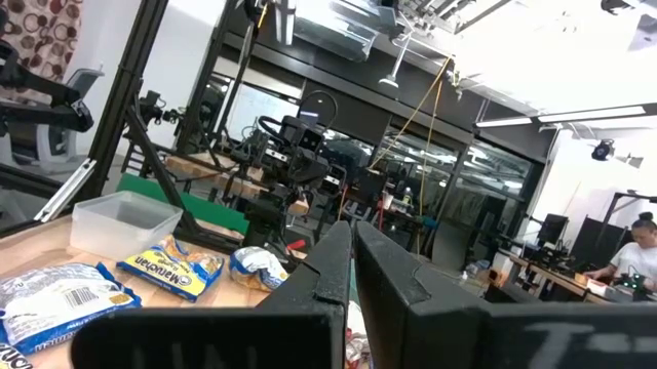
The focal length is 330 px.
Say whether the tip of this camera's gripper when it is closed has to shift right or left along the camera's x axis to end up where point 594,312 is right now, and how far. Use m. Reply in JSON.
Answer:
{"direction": "right", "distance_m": 0.018}

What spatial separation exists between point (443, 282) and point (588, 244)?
445.5cm

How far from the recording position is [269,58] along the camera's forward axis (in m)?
4.589

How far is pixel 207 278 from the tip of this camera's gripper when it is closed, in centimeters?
49.0

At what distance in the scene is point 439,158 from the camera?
4952 mm

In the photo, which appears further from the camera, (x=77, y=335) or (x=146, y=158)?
(x=146, y=158)

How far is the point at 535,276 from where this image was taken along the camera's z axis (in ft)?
11.662

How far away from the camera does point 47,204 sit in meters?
0.588

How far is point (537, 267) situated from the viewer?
3303mm

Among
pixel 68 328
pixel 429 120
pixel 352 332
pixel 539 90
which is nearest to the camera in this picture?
pixel 68 328

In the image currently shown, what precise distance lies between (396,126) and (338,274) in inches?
195.28

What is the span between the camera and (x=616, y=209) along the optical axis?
3.483 metres

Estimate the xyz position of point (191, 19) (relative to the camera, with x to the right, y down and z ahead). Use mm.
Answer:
(-1103, -1318, 2717)

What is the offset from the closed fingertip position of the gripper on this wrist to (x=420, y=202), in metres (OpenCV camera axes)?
(1.365, 0.287, 4.844)

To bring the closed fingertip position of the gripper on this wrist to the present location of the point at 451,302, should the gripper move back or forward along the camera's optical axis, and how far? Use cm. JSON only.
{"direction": "back", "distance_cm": 5.1}

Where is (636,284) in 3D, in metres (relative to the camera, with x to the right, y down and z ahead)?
(2.546, 0.846, 2.736)

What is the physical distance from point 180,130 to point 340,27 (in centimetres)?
252.3

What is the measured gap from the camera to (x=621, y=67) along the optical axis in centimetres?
313.0

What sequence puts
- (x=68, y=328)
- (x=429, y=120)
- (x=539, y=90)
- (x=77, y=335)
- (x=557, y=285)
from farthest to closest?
(x=429, y=120)
(x=539, y=90)
(x=557, y=285)
(x=68, y=328)
(x=77, y=335)

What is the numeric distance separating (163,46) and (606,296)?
13.640 ft

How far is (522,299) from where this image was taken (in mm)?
3176

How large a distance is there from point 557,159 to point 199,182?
5402mm

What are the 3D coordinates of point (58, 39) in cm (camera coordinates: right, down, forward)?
(-194.6, -103.0, 240.7)

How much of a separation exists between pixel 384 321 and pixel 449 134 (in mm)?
5218

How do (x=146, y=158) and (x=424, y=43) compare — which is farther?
(x=424, y=43)

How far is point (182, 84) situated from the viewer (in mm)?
2728

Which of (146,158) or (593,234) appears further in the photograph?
(593,234)
